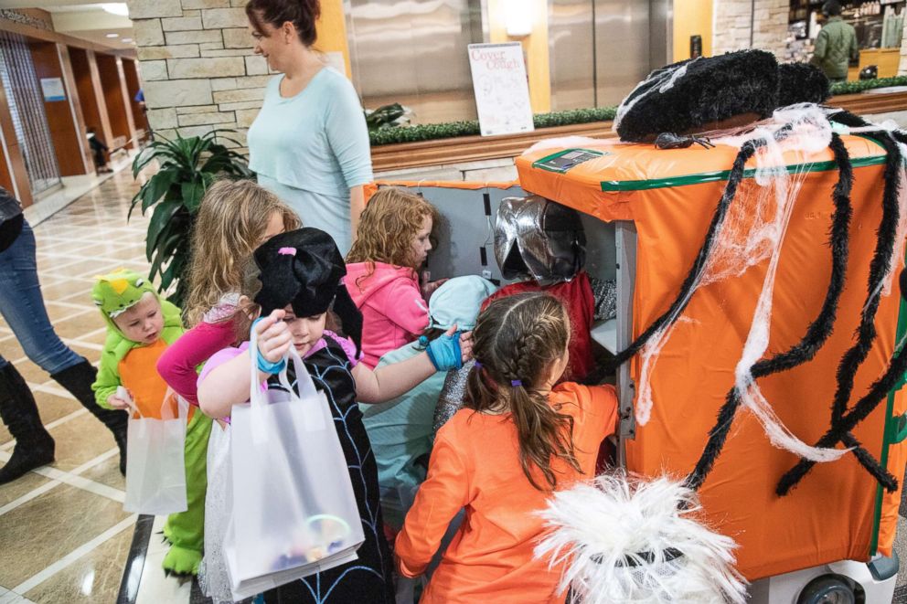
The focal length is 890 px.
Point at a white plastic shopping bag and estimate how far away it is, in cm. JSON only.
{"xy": [288, 485], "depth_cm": 132.7}
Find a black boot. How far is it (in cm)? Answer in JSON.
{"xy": [88, 400], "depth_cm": 289.1}
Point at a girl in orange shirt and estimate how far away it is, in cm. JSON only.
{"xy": [506, 460], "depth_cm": 155.8}
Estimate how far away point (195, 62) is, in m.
3.71
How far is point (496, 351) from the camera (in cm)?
156.5
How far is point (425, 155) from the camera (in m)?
3.83
